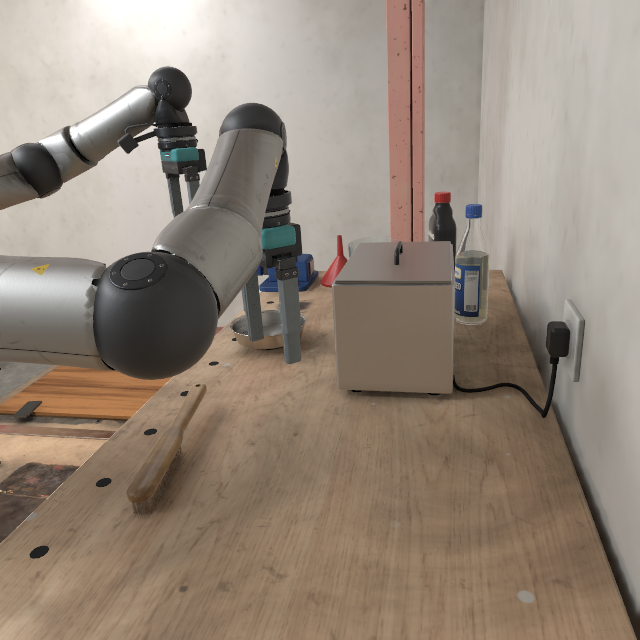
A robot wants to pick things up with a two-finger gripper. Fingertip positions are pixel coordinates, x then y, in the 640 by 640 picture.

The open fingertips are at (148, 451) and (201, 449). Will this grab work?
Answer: Yes

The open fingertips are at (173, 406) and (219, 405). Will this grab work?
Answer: No

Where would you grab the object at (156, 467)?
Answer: [[147, 454], [200, 451]]

